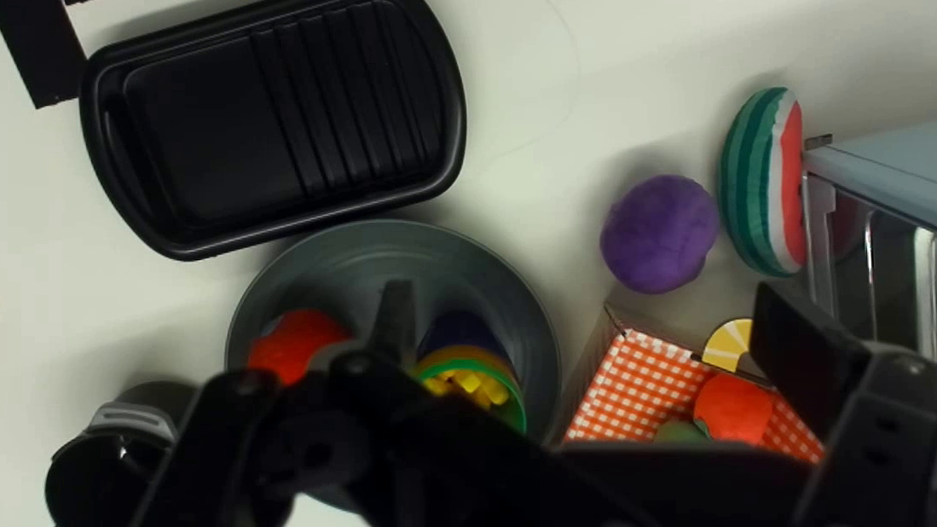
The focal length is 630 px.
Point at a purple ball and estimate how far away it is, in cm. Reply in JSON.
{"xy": [659, 234], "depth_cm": 40.6}
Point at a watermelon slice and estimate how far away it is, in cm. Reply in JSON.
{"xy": [761, 182], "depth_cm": 40.8}
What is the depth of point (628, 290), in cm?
48.2
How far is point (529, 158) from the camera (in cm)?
45.4
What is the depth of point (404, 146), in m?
0.450
